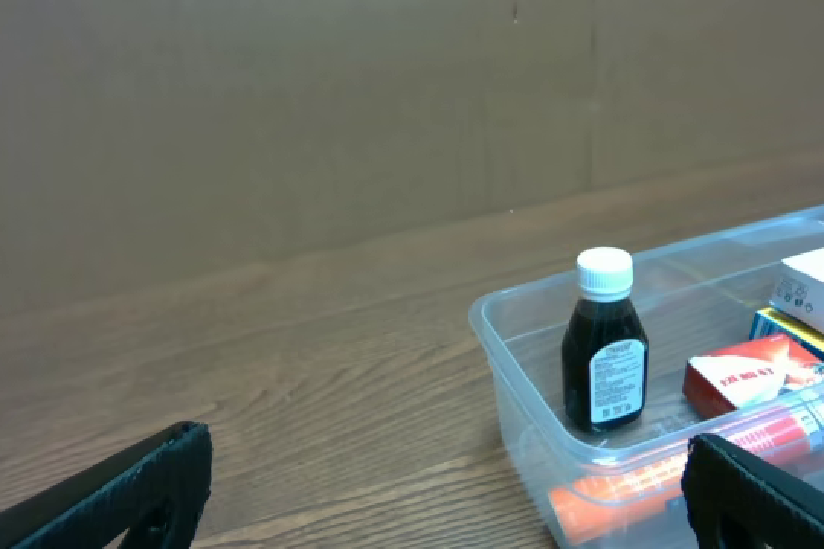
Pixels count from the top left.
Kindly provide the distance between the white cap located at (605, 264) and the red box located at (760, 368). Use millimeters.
about 125 millimeters
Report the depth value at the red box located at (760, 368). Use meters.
about 0.298 meters
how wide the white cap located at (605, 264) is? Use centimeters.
about 2.8 centimeters
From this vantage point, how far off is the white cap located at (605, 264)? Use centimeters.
about 26.8 centimeters
